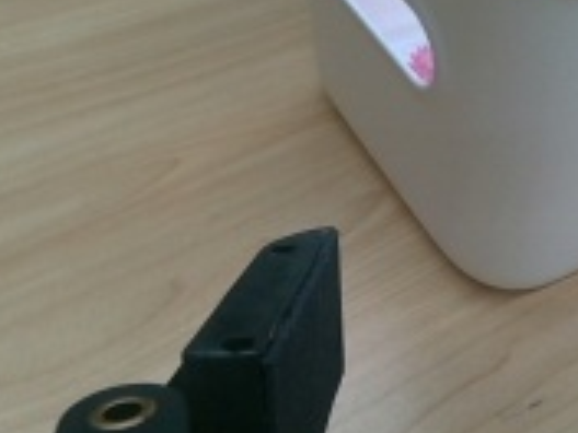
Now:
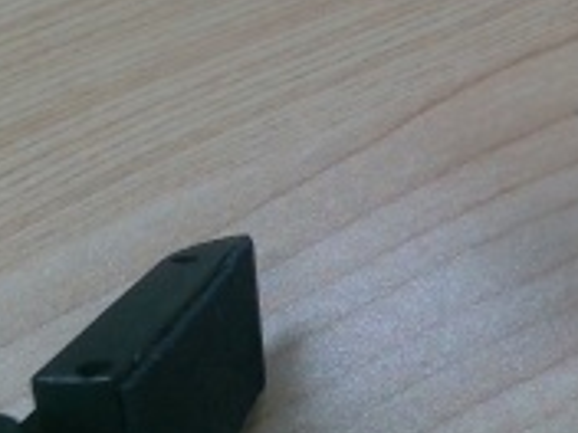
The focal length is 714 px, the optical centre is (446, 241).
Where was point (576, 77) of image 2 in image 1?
[495, 393]
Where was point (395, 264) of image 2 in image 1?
out of view
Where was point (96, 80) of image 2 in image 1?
hidden
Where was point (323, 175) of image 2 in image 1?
out of view
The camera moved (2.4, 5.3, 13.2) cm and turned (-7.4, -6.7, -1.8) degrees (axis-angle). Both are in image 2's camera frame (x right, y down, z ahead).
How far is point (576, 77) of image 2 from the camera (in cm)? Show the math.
In image 1: (495, 393)
Lens distortion: small
Without the rotation = (495, 393) rotated by (7.4, 6.7, 1.8) degrees = (575, 303)
Shift in y = 303 − 77 = 226 px
Pixels from centre = 303 − 241 = 62 px
Depth = (focal length × move down − pixels from centre × move ahead) / shift = (714 × 5.3 − 62 × 13.2) / 226 = (3784.2 − 818.4) / 226 = 2965.8 / 226 = 13.1 cm
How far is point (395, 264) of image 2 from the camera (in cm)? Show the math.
In image 1: out of view, so can't triangulate
Depth ≈ 11.2 cm
